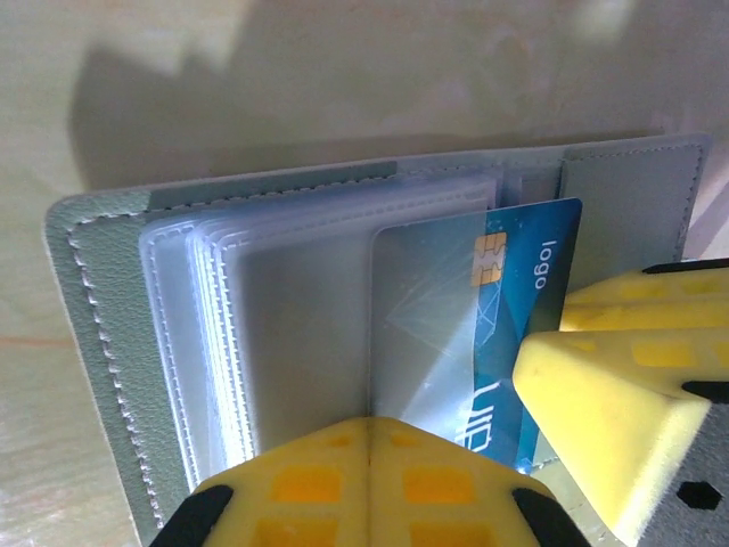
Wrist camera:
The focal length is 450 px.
[request] To drag the blue-teal card at [524, 285] away from the centre of the photo, which way should it be pulled, right or left?
[reply] Right
[request] If the image were rotated by four quarter turns, would the blue-teal card at [524, 285] sit on the right or left?
[reply] Right
